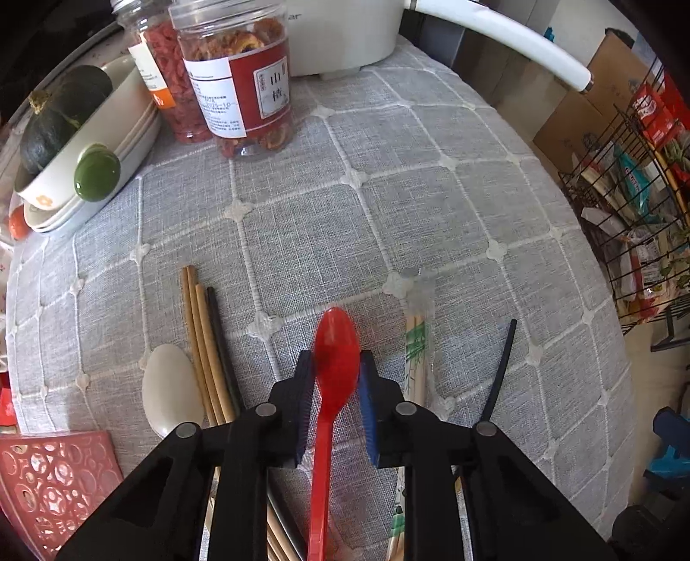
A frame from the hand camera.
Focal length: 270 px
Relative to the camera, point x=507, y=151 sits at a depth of 17 centimeters.
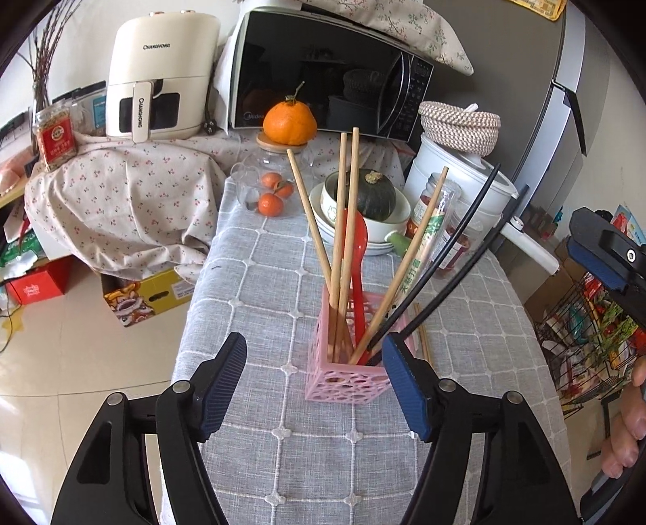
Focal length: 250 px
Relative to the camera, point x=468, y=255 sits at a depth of 47 centimeters.
